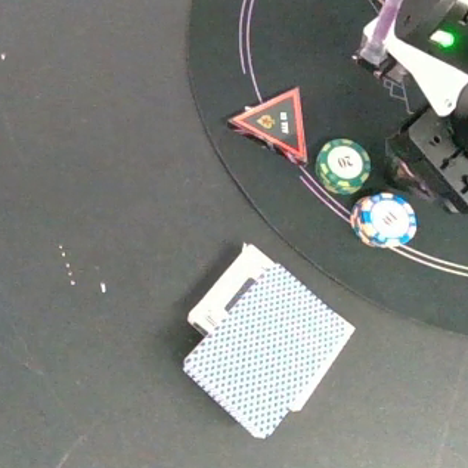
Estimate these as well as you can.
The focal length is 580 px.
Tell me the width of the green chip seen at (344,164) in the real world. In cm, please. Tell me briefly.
4 centimeters wide.
